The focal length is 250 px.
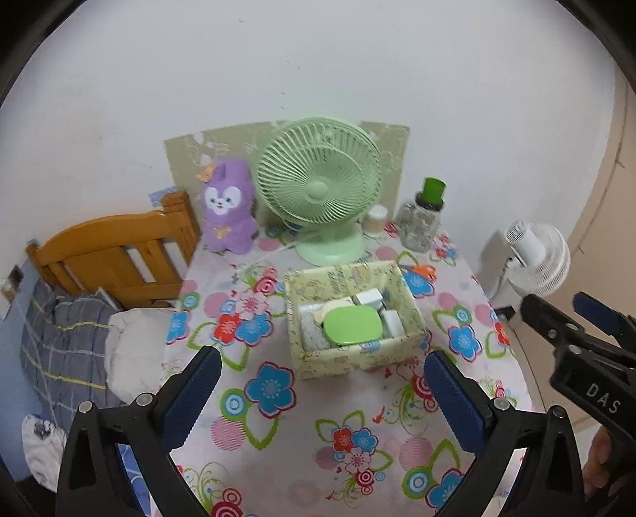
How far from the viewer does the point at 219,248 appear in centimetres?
56.2

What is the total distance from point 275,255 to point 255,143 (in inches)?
10.85

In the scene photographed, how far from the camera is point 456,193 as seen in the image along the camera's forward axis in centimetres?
63.2

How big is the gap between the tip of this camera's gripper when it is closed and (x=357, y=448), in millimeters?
280

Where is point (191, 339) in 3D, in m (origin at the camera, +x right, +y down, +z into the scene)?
(-0.251, 0.118, 0.415)

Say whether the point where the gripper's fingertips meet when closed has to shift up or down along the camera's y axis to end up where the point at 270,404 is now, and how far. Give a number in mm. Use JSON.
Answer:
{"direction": "down", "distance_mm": 164}

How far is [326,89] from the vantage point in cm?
41.2

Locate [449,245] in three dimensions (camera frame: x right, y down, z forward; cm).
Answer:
(36.1, -9.1, 61.5)

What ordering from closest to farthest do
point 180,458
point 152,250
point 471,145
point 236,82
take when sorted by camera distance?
point 180,458, point 236,82, point 471,145, point 152,250

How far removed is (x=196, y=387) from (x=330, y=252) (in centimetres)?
49.2

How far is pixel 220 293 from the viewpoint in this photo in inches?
19.43

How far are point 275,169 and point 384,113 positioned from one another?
12.85 inches

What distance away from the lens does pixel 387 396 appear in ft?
1.159

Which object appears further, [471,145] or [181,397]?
[471,145]

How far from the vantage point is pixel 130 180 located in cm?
47.7

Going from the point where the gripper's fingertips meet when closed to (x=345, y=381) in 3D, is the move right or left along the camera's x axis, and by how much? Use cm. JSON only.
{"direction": "right", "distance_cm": 4.0}

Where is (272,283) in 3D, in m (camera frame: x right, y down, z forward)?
(-0.104, 0.011, 0.515)

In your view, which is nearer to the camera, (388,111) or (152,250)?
(388,111)

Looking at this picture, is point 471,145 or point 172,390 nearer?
point 172,390

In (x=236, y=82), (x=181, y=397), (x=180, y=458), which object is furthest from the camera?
(x=236, y=82)

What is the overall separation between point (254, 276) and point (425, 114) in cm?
56.6

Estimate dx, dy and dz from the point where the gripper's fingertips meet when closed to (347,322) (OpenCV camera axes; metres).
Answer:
(0.042, 0.035, 0.252)

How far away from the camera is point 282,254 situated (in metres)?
0.579

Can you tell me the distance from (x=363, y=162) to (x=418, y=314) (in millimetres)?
245

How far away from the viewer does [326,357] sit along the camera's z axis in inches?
12.10

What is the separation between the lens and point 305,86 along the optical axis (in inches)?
15.82

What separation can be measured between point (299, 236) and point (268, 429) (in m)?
0.439
